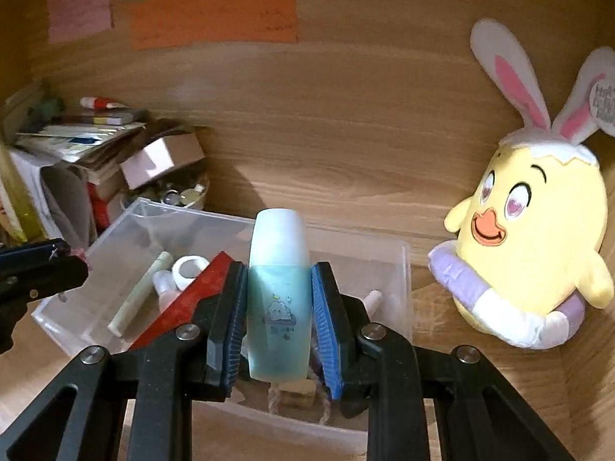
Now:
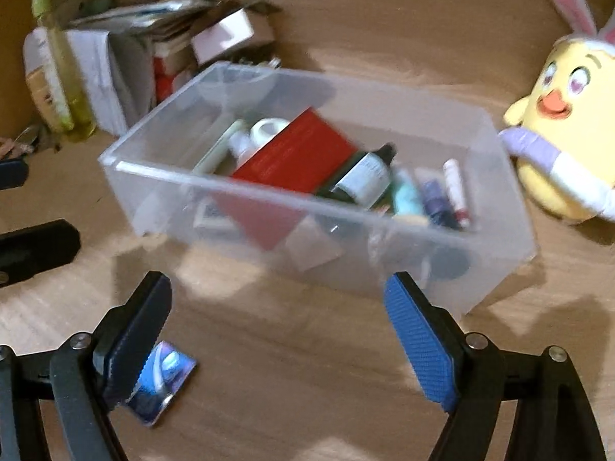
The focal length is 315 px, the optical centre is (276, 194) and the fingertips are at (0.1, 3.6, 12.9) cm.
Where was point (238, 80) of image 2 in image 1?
[161, 214]
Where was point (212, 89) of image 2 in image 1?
[139, 219]
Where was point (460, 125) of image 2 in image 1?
[374, 265]
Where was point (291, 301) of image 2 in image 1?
[198, 436]
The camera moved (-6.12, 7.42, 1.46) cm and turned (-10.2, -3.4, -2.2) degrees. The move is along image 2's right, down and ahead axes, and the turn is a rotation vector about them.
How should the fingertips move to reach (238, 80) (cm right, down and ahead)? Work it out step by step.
In image 1: (161, 214)
Lens distortion: too large to triangulate
Depth ≈ 29.1 cm
Right of the camera ≈ -3.7 cm
Down from the camera ≈ -11.1 cm
Offset = (right, down, depth) − fingertips = (-3.7, -11.1, 29.1) − (0.1, 3.6, 12.9) = (-3.8, -14.7, 16.2) cm
Would the fingertips close on that exact spot? no
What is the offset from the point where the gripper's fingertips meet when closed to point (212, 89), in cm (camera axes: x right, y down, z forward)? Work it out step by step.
In image 1: (139, 219)
Lens distortion: too large to triangulate
Depth ≈ 28.6 cm
Right of the camera ≈ -6.2 cm
Down from the camera ≈ -10.1 cm
Offset = (right, down, depth) − fingertips = (-6.2, -10.1, 28.6) − (0.1, 3.6, 12.9) = (-6.3, -13.7, 15.7) cm
Would the fingertips close on that exact spot? no
